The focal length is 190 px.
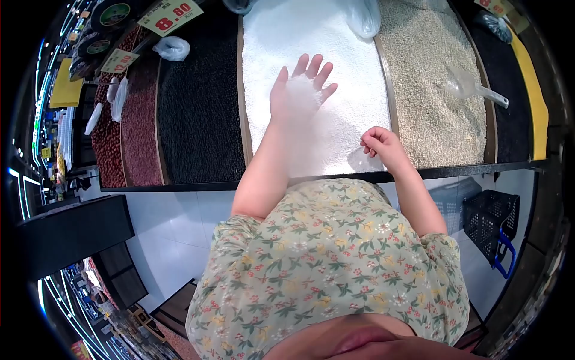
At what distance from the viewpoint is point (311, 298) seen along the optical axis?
16.3cm

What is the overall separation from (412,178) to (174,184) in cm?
79.0

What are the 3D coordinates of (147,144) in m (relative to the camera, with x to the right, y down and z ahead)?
(-0.639, -0.134, 0.605)

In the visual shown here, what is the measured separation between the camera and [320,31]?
14.73 inches

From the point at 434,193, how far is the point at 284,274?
1538 millimetres

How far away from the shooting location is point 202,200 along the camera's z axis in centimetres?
173.2

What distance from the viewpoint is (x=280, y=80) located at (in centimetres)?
30.0

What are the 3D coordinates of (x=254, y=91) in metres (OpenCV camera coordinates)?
(-0.112, -0.235, 0.477)

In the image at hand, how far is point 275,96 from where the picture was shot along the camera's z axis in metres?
0.316

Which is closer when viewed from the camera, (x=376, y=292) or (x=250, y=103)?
(x=376, y=292)

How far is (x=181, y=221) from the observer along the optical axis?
1967mm

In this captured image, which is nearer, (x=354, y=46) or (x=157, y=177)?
(x=354, y=46)

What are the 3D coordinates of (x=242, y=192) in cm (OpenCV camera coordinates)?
(-10.2, 3.4, 35.1)

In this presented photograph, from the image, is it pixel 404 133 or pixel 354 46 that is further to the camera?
pixel 404 133

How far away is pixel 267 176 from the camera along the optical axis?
0.352 metres

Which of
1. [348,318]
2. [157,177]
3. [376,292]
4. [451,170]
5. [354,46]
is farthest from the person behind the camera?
[157,177]

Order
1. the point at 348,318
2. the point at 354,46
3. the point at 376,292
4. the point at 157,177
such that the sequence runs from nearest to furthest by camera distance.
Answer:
the point at 348,318
the point at 376,292
the point at 354,46
the point at 157,177

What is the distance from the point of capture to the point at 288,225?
0.252 m

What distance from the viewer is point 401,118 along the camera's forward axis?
0.441m

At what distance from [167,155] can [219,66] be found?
16.17 inches

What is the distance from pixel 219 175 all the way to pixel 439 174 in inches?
26.88

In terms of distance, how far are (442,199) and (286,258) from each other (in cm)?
160.7

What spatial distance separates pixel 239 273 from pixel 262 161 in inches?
8.44
